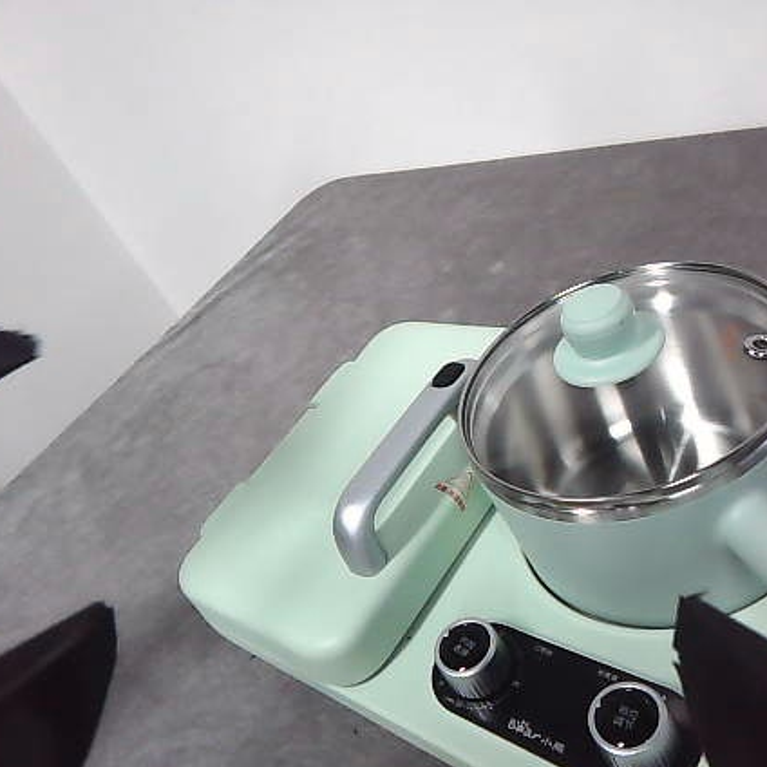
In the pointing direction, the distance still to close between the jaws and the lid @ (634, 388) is 9.4 inches.
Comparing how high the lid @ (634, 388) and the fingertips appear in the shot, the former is higher.
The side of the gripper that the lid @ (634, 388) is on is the right.
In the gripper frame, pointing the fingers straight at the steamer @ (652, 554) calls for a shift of 4.2 inches to the right and 3.9 inches down.
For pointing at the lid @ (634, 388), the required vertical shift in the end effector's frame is down.
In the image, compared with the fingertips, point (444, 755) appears lower.
